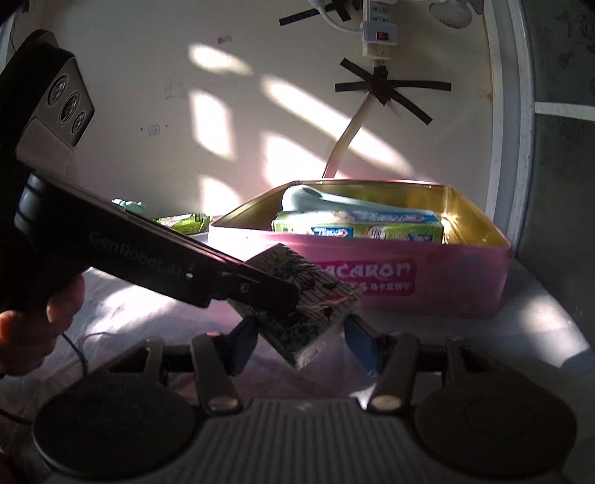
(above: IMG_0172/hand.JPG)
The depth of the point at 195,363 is 0.072 metres.
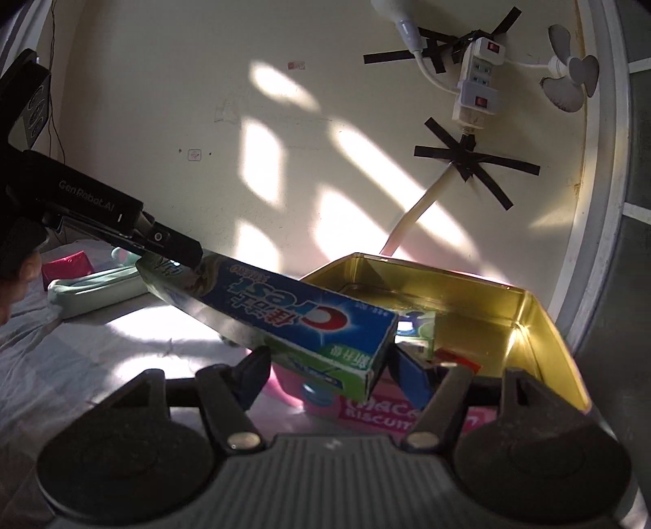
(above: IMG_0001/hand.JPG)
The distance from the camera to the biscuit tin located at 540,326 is 0.338 metres.
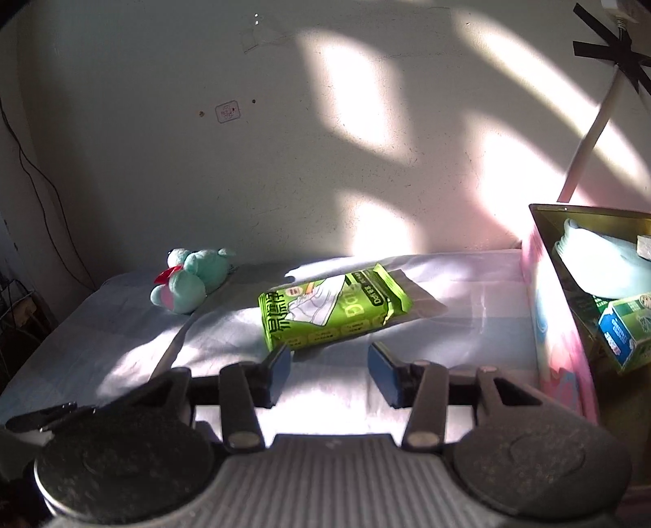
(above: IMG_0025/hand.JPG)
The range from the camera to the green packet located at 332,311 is 0.265 metres.
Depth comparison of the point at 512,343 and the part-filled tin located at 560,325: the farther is the point at 512,343.
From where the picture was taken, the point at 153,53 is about 0.281 metres away.
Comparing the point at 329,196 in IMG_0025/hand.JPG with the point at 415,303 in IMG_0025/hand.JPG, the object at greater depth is the point at 329,196 in IMG_0025/hand.JPG.
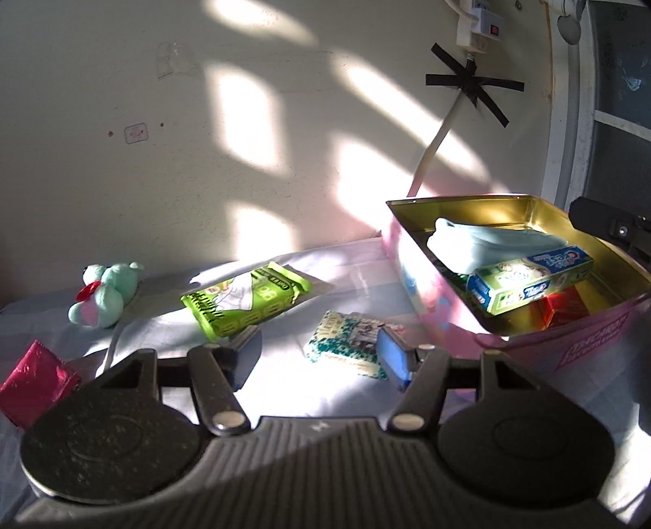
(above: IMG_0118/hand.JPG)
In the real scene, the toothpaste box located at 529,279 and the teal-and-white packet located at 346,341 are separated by 0.195 metres, point to point.
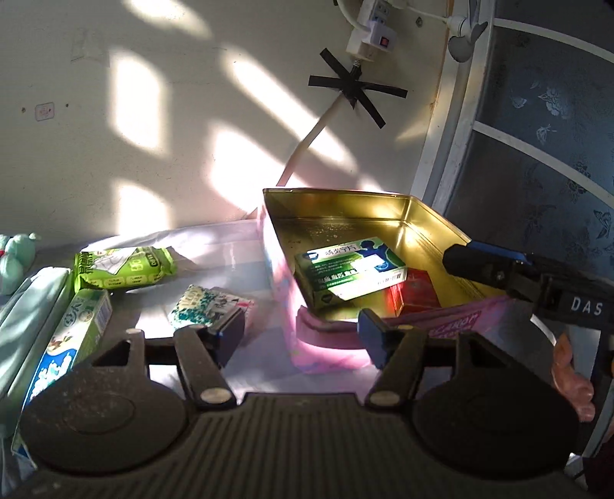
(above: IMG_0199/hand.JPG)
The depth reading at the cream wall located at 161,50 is 0.280 metres.
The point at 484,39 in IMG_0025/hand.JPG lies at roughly 0.213 metres from the camera.
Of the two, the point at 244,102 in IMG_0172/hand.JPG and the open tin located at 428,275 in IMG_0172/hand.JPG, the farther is the point at 244,102 in IMG_0172/hand.JPG.
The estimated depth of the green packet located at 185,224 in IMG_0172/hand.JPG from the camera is 0.478 metres.
